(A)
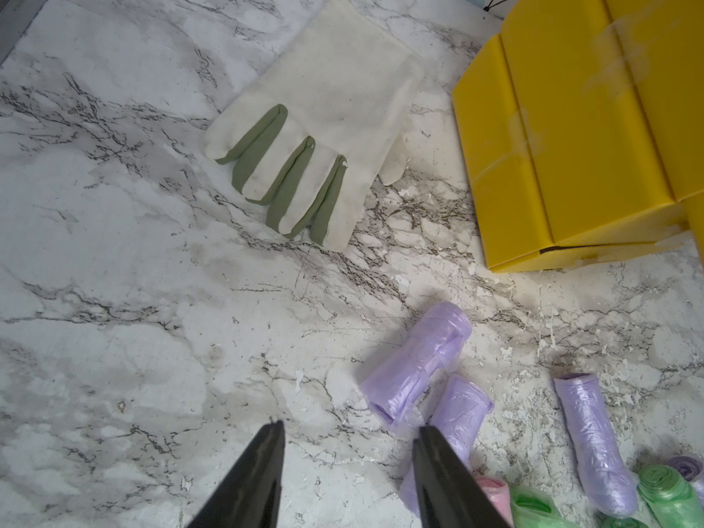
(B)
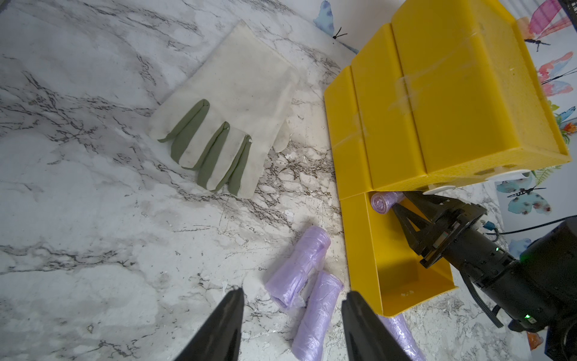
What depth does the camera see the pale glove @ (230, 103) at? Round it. 29 centimetres
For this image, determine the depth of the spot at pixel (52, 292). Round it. 18 centimetres
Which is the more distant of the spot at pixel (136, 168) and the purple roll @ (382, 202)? The purple roll @ (382, 202)
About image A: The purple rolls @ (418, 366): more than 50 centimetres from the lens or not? No
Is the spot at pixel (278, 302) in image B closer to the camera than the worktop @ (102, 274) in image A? No
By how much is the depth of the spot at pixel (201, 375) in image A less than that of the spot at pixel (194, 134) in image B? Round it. 5 centimetres
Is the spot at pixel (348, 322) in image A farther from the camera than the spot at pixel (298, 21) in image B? No
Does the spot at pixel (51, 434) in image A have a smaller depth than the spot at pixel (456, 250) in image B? Yes
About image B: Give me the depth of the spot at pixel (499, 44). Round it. 20 centimetres
